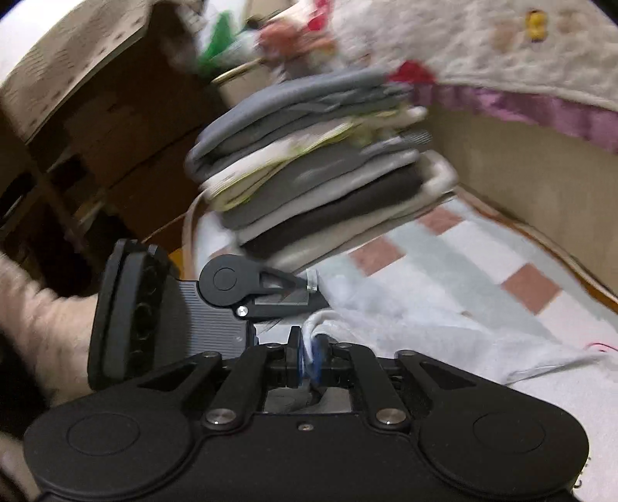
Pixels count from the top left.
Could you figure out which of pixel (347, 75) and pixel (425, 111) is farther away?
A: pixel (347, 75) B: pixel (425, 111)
B
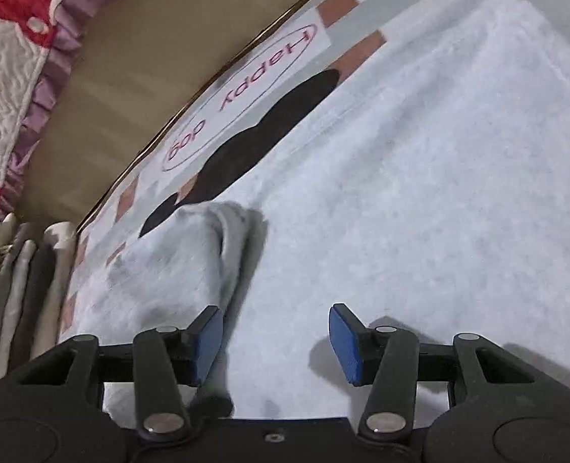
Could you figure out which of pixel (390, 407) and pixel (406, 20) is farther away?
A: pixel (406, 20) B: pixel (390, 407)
A
